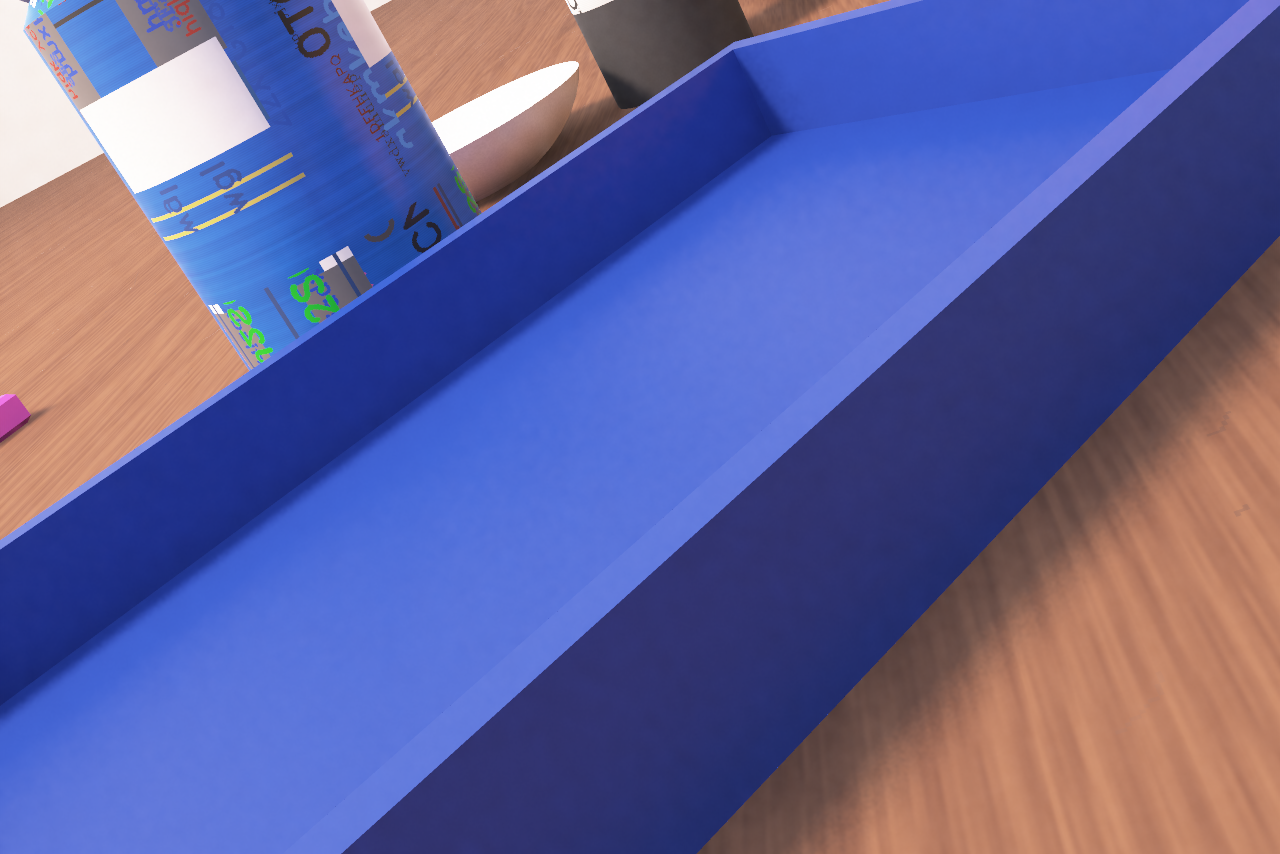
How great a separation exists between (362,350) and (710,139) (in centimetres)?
11.4

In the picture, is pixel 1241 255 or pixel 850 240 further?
pixel 850 240

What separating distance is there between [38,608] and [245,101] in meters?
0.129

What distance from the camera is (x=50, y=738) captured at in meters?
0.237

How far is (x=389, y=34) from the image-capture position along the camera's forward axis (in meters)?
1.762

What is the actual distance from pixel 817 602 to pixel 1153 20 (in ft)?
0.567

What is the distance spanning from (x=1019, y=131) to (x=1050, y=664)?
0.541ft

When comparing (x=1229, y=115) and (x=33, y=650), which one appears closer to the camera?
(x=1229, y=115)

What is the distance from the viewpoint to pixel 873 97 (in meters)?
0.328

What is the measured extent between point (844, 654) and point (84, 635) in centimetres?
18.5

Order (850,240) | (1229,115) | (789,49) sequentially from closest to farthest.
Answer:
(1229,115) < (850,240) < (789,49)

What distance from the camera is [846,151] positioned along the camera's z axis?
1.046ft

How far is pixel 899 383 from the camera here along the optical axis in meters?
0.150

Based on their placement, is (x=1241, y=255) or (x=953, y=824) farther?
(x=1241, y=255)

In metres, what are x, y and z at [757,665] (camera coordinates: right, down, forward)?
(0.013, 0.026, 0.141)

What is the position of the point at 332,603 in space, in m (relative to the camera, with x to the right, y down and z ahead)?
(-0.054, 0.031, 0.230)

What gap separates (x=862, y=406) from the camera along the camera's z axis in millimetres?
147

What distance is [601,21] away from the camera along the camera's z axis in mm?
494

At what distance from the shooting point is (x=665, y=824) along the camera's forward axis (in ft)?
0.445

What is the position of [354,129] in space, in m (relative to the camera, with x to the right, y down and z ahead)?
(-0.072, -0.075, 0.331)

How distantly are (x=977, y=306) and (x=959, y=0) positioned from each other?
0.159 meters

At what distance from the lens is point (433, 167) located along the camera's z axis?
351 millimetres

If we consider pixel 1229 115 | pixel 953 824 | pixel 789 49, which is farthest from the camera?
pixel 789 49
